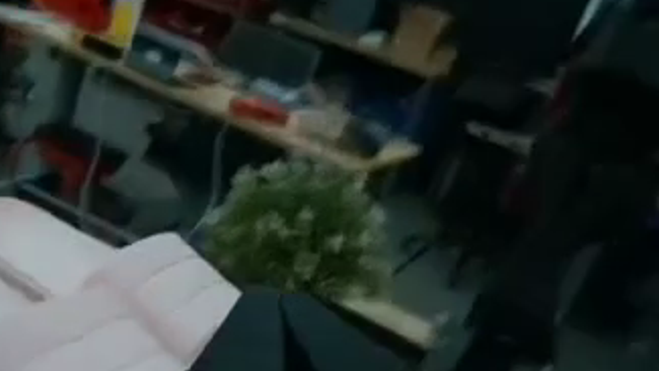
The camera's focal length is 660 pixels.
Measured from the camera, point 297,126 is 93.5 in away.
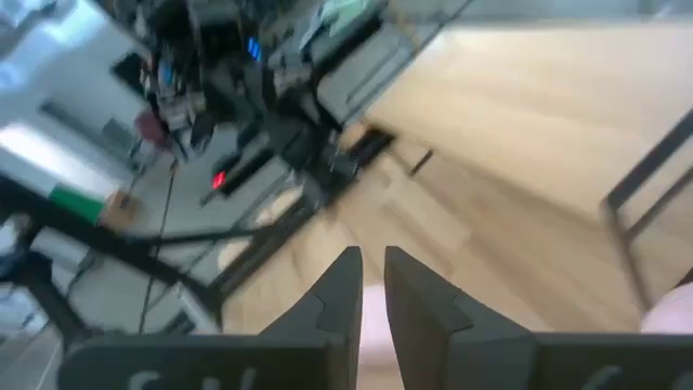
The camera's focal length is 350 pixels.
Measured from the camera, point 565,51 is 14.4 in away.
